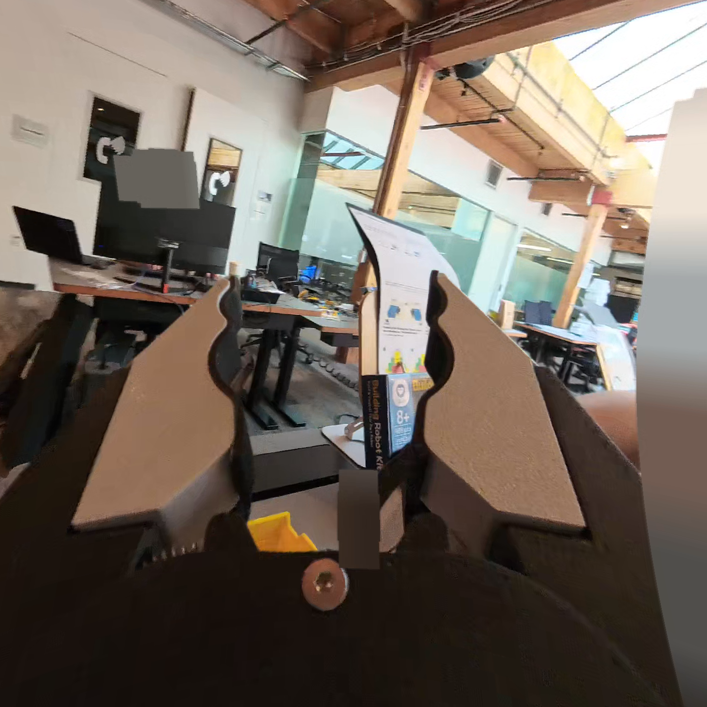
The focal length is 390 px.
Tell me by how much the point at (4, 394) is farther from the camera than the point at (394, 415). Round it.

approximately 1.1 m

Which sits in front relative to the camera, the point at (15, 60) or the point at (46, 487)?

the point at (46, 487)

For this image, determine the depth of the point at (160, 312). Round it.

approximately 1.6 m

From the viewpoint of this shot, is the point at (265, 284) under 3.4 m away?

yes

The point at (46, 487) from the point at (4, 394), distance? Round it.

approximately 2.2 m

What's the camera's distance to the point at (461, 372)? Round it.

approximately 0.1 m

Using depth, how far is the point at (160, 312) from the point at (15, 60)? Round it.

approximately 3.4 m

